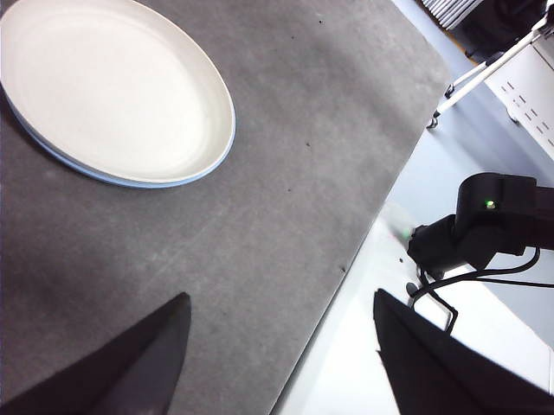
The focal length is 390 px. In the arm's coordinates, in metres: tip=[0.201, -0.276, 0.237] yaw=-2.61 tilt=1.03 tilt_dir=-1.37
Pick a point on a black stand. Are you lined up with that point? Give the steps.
Black stand: at (485, 229)
Where the gripper would land if lowered vertically: (144, 398)
Error right in the picture ~ 0.276 m
Error up in the picture ~ 0.152 m
Picture right, in the arm's axes = (cos(yaw), sin(yaw)) = (cos(-2.61), sin(-2.61)) = (-0.862, -0.507)
Picture up, in the arm's axes = (-sin(yaw), cos(yaw)) = (0.507, -0.862)
Move = error right * picture right + error up * picture up = 0.276 * (-0.862, -0.507) + 0.152 * (0.507, -0.862) = (-0.161, -0.271) m
Target = tip + move = (0.201, -0.276) + (-0.161, -0.271) = (0.040, -0.547) m
Length of the move = sqrt((-0.161)**2 + (-0.271)**2) = 0.315 m
Lined up (within 0.02 m)? 0.315 >= 0.02, so no
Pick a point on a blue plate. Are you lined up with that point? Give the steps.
Blue plate: at (228, 149)
Where the gripper would land if lowered vertically: (144, 398)
Error right in the picture ~ 0.032 m
Error up in the picture ~ 0.219 m
Picture right, in the arm's axes = (cos(yaw), sin(yaw)) = (cos(-2.61), sin(-2.61)) = (-0.862, -0.507)
Picture up, in the arm's axes = (-sin(yaw), cos(yaw)) = (0.507, -0.862)
Move = error right * picture right + error up * picture up = 0.032 * (-0.862, -0.507) + 0.219 * (0.507, -0.862) = (0.083, -0.205) m
Target = tip + move = (0.201, -0.276) + (0.083, -0.205) = (0.284, -0.481) m
Length of the move = sqrt(0.083**2 + (-0.205)**2) = 0.221 m
Lined up (within 0.02 m)? 0.221 >= 0.02, so no
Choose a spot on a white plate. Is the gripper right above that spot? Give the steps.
White plate: at (109, 91)
Where the gripper would land if lowered vertically: (144, 398)
Error right in the picture ~ -0.083 m
Error up in the picture ~ 0.246 m
Picture right, in the arm's axes = (cos(yaw), sin(yaw)) = (cos(-2.61), sin(-2.61)) = (-0.862, -0.507)
Picture up, in the arm's axes = (-sin(yaw), cos(yaw)) = (0.507, -0.862)
Move = error right * picture right + error up * picture up = -0.083 * (-0.862, -0.507) + 0.246 * (0.507, -0.862) = (0.196, -0.170) m
Target = tip + move = (0.201, -0.276) + (0.196, -0.170) = (0.397, -0.446) m
Length of the move = sqrt(0.196**2 + (-0.170)**2) = 0.259 m
Lined up (within 0.02 m)? 0.259 >= 0.02, so no
